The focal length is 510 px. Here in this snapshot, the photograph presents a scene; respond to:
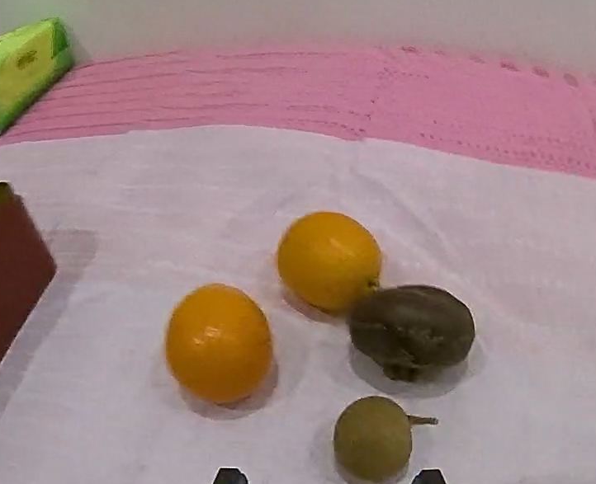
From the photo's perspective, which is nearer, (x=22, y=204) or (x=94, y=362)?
(x=94, y=362)

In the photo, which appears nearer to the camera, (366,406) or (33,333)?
(366,406)

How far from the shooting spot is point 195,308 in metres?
0.160

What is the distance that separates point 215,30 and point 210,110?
126mm

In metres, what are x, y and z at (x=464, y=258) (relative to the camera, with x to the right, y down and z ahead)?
(0.070, 0.005, 0.207)

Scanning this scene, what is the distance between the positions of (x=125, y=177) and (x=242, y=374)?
17.4 cm

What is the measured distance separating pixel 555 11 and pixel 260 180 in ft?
0.860

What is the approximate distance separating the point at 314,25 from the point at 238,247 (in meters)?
0.249

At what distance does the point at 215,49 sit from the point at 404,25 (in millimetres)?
160

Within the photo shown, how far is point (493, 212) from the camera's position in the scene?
0.229 m

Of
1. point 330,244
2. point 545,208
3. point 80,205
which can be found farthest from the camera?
point 80,205

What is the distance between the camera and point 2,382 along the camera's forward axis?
0.184 meters

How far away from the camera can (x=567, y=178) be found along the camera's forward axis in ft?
0.816

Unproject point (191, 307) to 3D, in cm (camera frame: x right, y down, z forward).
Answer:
(-3.4, 2.0, 16.0)

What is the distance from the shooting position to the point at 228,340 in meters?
0.153

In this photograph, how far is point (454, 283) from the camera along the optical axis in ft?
0.650

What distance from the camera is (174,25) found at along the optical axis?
16.62 inches

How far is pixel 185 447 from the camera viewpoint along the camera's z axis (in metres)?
0.156

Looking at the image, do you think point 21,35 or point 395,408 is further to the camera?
point 21,35

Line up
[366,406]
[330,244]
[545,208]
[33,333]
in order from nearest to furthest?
[366,406]
[330,244]
[33,333]
[545,208]

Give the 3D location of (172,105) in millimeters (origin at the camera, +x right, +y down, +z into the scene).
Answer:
(-90, -101, 351)

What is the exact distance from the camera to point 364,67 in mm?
361

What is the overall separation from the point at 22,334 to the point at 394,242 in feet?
0.563
